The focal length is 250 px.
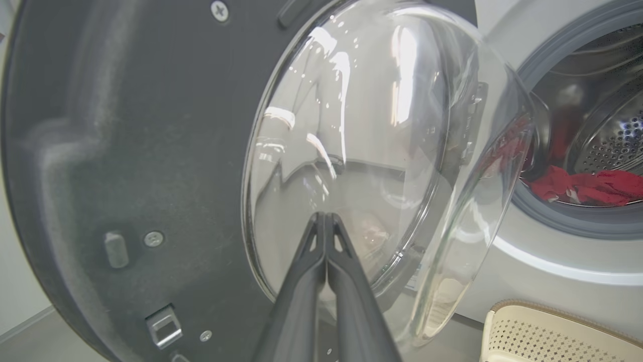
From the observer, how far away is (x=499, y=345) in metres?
0.461

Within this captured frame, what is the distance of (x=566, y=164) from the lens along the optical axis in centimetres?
56.8

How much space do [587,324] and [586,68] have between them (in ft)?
1.666

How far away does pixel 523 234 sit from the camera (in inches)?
15.97

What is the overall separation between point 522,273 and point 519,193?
0.483 ft

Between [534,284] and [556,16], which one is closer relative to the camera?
[556,16]

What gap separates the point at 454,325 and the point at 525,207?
1.021ft

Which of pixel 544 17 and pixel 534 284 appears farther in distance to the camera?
pixel 534 284

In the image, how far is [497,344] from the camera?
462 millimetres

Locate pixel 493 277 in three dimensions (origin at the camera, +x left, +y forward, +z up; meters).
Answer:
(-0.320, 0.450, -0.154)

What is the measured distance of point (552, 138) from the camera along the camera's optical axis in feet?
1.895

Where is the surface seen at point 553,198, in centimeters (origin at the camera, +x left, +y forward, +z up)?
(-39.0, 39.9, -0.5)

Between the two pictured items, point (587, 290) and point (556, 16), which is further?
point (587, 290)

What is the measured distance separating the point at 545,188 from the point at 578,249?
10.7 cm

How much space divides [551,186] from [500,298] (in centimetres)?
22.8

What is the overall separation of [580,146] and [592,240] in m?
0.322

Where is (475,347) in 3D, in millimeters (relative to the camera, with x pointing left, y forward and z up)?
(-313, 487, -309)

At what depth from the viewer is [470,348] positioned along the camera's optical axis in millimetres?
484

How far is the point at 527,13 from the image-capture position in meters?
0.288

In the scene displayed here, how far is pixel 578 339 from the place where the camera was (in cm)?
40.0

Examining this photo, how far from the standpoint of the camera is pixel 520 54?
12.26 inches
